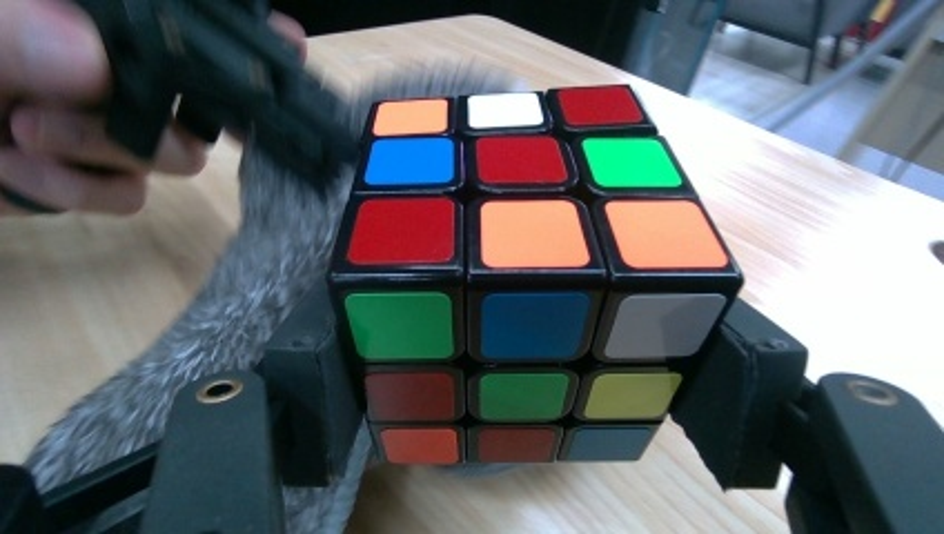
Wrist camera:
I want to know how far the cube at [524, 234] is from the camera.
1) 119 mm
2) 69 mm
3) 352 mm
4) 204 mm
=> 2
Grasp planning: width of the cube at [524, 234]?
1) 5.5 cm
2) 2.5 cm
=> 1
